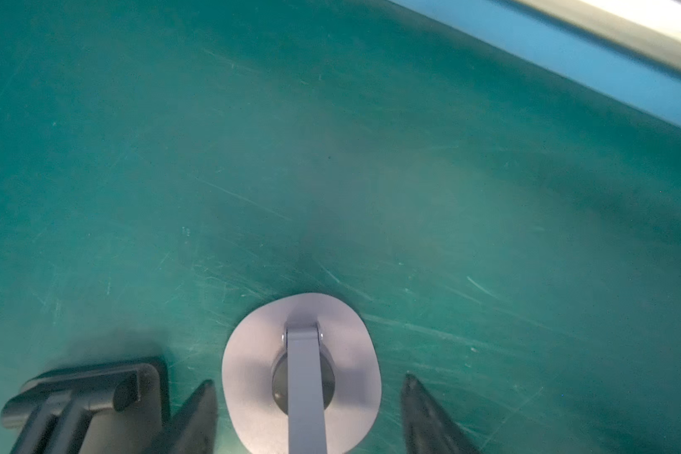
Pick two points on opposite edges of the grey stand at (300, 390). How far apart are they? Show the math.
True size ~ 1.3 cm
Edge pixels: (287, 391), (322, 389)
Size in the image = sqrt((322 - 287)**2 + (391 - 389)**2) = 35 px
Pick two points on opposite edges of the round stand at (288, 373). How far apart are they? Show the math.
True size ~ 8.6 cm
Edge pixels: (222, 373), (379, 373)
Size in the image = 379 - 222 = 157 px
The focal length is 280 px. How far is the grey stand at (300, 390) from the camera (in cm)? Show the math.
Distance from the camera = focal length * true size / size in the image = 280 * 1.3 / 35 = 10.4 cm
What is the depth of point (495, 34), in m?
0.172
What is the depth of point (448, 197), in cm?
16.9
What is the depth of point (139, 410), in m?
0.142
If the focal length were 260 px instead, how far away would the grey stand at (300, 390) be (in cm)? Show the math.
Distance from the camera = focal length * true size / size in the image = 260 * 1.3 / 35 = 9.7 cm
